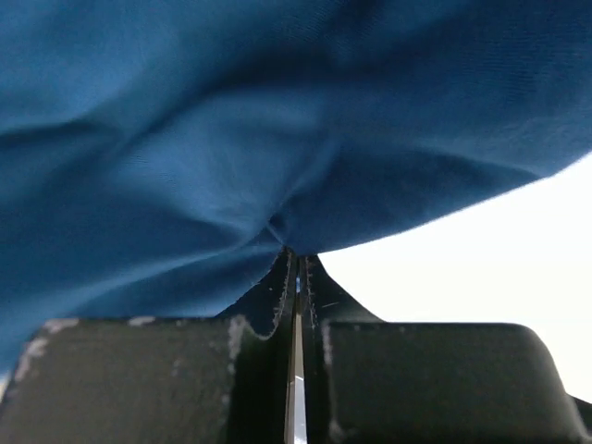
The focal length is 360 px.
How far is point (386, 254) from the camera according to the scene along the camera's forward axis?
6.24 inches

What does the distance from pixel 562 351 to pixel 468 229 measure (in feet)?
0.25

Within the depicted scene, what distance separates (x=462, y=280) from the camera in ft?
0.49

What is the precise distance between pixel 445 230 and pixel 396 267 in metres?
0.03

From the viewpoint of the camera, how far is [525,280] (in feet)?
0.44

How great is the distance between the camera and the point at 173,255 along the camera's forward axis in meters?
0.17

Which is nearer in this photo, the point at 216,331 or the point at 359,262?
the point at 216,331

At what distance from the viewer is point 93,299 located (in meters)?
0.17

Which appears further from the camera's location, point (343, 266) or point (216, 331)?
point (343, 266)

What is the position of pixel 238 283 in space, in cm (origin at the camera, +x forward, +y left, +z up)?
(15.9, 2.7, -2.6)

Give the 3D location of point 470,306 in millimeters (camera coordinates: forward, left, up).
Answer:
(157, -74, -36)

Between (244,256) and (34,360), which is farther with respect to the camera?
(244,256)

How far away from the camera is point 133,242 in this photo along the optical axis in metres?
0.17

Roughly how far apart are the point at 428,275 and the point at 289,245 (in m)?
0.06

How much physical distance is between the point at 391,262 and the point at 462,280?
3.0 cm

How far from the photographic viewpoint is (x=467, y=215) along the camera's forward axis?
0.420 ft

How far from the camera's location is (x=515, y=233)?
12.3cm

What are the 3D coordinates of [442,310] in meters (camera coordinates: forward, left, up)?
(0.167, -0.066, -0.040)

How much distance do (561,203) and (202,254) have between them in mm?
137

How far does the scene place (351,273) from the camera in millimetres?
177

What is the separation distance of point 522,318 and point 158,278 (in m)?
0.16
